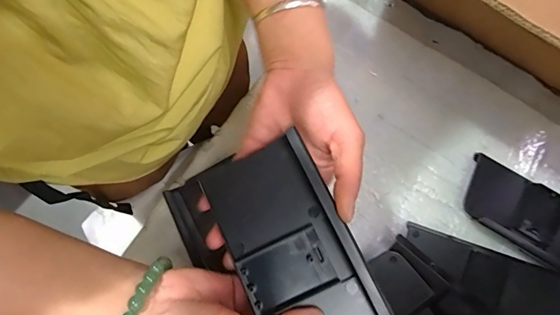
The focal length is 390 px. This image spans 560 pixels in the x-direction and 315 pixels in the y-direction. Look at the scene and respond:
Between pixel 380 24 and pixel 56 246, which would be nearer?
pixel 56 246

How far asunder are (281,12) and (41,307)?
25.2cm

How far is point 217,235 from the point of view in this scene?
285 millimetres

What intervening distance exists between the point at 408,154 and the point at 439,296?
0.511 feet

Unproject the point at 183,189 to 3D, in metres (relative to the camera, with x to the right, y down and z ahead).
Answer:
(-0.102, 0.033, 0.409)

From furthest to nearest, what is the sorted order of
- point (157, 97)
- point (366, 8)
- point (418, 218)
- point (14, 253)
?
point (366, 8)
point (418, 218)
point (14, 253)
point (157, 97)

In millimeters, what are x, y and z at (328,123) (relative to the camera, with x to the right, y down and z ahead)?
(32, -24, 270)

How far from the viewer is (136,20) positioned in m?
0.171

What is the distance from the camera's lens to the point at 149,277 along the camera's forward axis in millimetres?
254

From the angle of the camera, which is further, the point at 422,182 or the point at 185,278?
the point at 422,182

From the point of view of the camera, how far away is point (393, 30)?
511 mm

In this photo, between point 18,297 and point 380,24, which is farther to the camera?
point 380,24

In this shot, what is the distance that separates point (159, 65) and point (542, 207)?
45.2cm

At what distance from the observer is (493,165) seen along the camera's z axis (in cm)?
47.1

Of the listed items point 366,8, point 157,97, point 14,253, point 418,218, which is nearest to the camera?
point 157,97

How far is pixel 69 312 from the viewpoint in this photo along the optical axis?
241 mm

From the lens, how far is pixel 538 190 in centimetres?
46.9

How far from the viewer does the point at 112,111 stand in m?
0.205

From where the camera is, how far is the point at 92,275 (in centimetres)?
25.7

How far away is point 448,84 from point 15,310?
0.496 meters

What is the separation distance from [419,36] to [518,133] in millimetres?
167

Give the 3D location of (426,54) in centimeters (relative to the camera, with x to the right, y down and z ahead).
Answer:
(18.7, -13.4, 51.1)

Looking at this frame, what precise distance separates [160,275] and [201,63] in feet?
0.504
